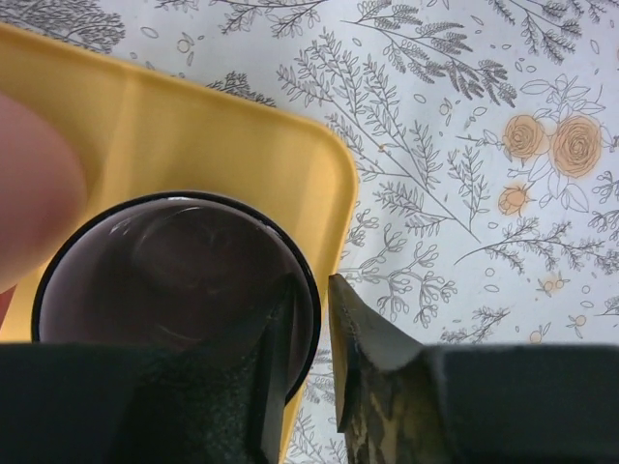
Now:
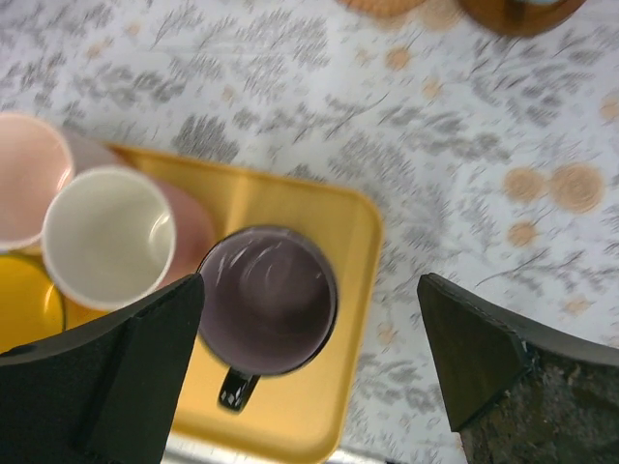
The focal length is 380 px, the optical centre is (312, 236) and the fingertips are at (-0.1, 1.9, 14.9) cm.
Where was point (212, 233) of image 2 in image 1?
[80, 179]
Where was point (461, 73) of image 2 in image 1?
out of view
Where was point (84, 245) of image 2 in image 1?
out of view
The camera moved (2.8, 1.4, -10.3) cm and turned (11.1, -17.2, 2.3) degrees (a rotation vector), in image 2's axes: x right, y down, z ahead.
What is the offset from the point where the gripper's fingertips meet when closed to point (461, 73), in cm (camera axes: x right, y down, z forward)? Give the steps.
Match in image 1: out of view, so can't triangulate
Depth ≈ 30.3 cm
Right of the camera ≈ 12.0 cm
Down from the camera ≈ -13.1 cm
Offset = (right, down, depth) - fingertips = (12.0, -13.1, 30.3) - (-0.1, 1.9, 14.9) = (12.1, -15.0, 15.4) cm
Between the fingers? no
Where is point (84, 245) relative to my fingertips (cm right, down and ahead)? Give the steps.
Match in image 1: out of view, so can't triangulate
Depth ≈ 24.1 cm
Right of the camera ≈ -14.7 cm
Down from the camera ≈ 0.6 cm
Offset = (right, down, depth) - fingertips = (-14.7, 0.6, 24.1) - (-0.1, 1.9, 14.9) = (-14.6, -1.3, 9.2) cm
Between the fingers? no
